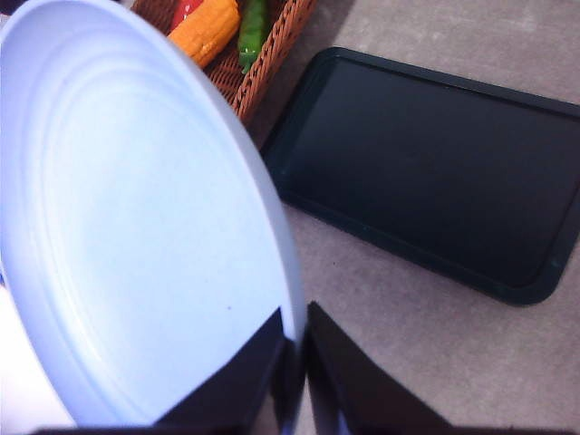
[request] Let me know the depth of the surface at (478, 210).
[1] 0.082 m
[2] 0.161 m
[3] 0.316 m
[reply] [3]
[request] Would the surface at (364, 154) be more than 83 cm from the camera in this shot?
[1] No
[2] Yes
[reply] [1]
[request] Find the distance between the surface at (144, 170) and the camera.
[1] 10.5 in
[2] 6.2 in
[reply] [2]
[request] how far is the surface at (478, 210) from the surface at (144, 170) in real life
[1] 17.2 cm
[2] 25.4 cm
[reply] [2]
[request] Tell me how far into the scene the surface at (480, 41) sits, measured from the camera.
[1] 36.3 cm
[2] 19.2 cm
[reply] [1]
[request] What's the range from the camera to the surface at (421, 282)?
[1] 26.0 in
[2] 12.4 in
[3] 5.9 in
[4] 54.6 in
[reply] [2]
